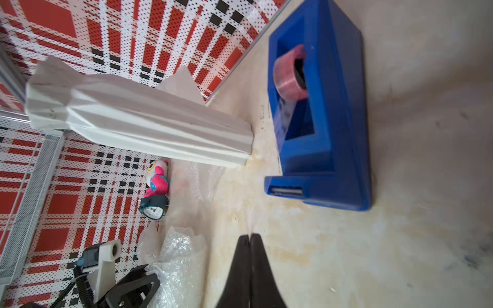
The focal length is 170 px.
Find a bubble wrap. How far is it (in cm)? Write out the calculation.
Location: (178, 268)
Opposite edges: (147, 266), (204, 270)
Apparent size = √((204 - 147)² + (270 - 266)²) = 57 px
Actual size ≈ 10.0 cm
Depth = focal length · actual size / apparent size = 170 · 10.0 / 57 = 29.8 cm
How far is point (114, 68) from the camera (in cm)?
46.2
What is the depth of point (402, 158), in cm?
12.3
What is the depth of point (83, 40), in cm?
38.3
